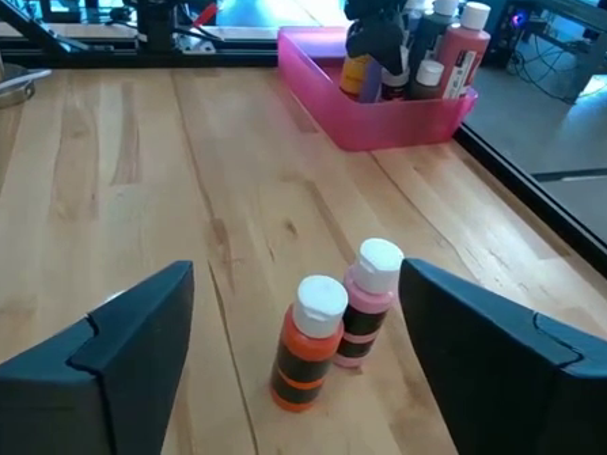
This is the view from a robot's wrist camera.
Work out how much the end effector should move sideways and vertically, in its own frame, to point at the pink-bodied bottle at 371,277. Right: 0.051 metres, down: 0.072 metres.
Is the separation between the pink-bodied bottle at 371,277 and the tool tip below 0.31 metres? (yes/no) Yes.
